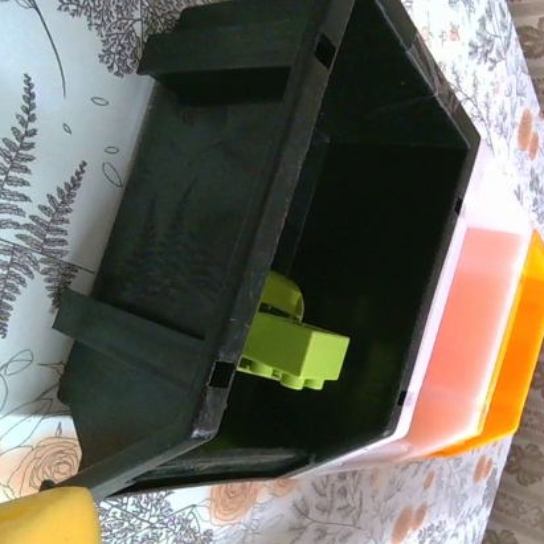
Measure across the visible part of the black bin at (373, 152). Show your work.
Physical size ≈ 13.1 cm
Edges: (119, 211), (429, 302)
Apparent size = √((429 − 119)² + (302 − 211)²) = 323 px
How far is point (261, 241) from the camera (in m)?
0.133
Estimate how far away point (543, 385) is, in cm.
82.3
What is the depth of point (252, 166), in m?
0.147
